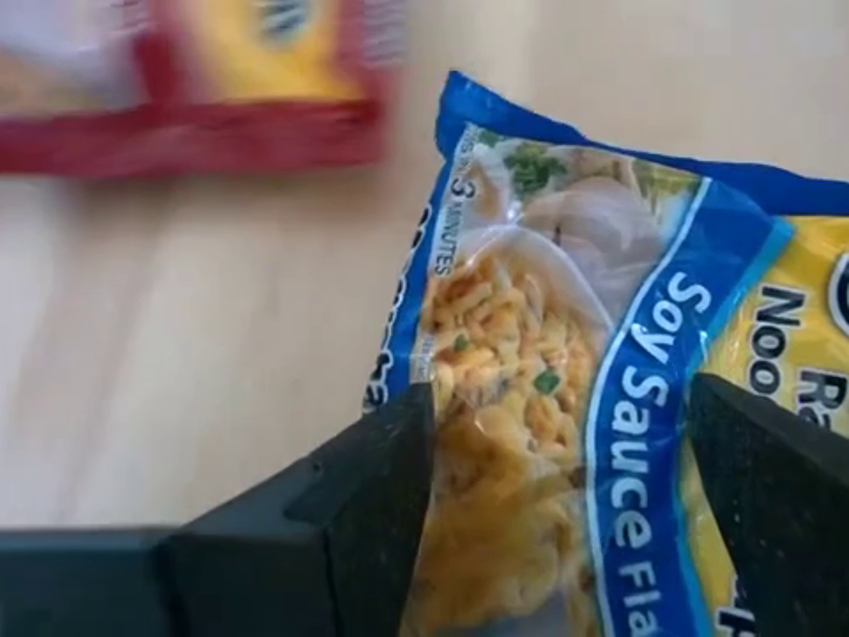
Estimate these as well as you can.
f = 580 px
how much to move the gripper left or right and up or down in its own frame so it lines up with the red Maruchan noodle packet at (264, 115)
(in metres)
0.070 m to the left and 0.052 m up
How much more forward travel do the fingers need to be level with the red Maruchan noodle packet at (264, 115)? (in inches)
~2.1 in
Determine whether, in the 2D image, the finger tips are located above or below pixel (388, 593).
above
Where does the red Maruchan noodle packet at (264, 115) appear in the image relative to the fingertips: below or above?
above
